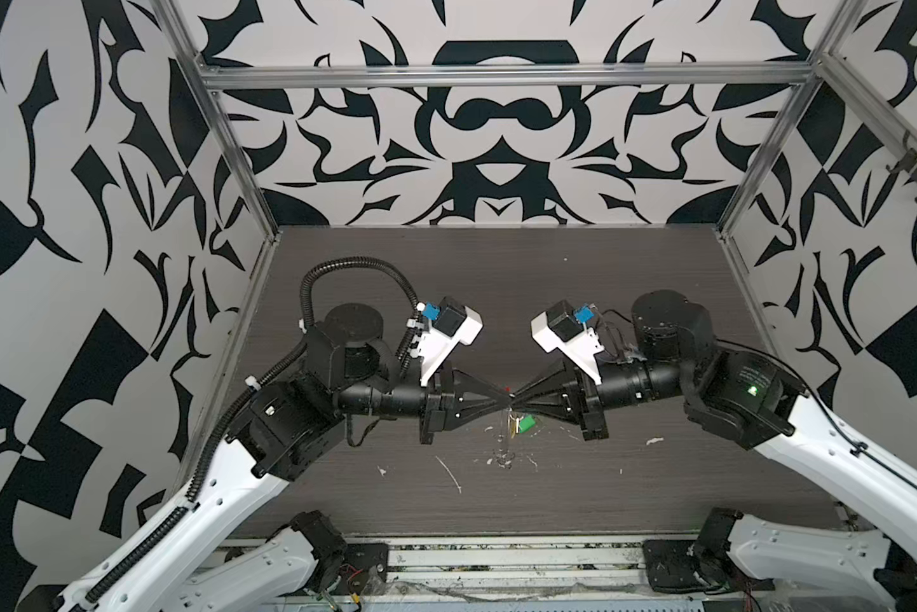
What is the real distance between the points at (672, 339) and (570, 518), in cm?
48.8
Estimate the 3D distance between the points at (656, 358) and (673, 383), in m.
0.042
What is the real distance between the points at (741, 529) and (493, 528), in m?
0.371
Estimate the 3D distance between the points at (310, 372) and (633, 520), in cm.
62.1
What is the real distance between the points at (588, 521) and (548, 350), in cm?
46.4
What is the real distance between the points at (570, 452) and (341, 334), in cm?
58.4
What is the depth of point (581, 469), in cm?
85.8
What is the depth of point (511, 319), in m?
0.518
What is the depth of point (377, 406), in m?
0.509
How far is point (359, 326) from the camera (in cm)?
46.6
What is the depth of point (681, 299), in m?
0.474
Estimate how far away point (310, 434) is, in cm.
45.2
